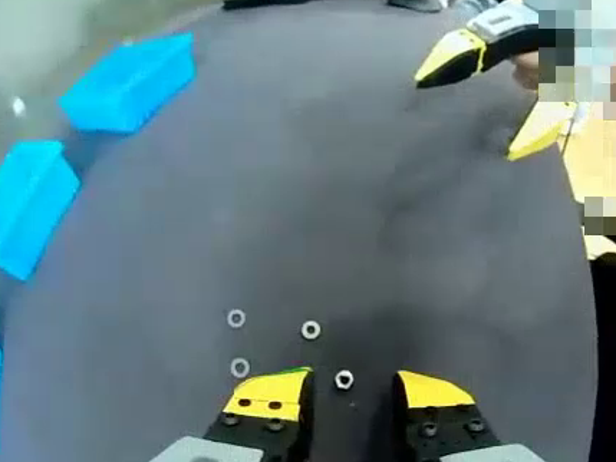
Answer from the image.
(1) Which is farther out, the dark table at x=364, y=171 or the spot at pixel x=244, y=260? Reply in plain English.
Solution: Farther: the dark table at x=364, y=171
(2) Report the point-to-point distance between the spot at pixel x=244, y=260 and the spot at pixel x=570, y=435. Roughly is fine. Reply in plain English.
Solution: The distance is about 21 centimeters.
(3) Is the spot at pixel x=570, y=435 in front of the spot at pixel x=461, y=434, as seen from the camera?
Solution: No
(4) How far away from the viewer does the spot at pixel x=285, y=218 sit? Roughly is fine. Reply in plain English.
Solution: Roughly 18 centimeters.
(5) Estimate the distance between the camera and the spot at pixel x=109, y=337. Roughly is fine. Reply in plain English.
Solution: Around 15 centimeters.
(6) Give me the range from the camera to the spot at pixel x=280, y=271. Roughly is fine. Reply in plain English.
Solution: Its depth is about 16 centimeters.
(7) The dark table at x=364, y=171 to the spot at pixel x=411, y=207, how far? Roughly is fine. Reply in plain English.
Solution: The distance is about 4 centimeters.
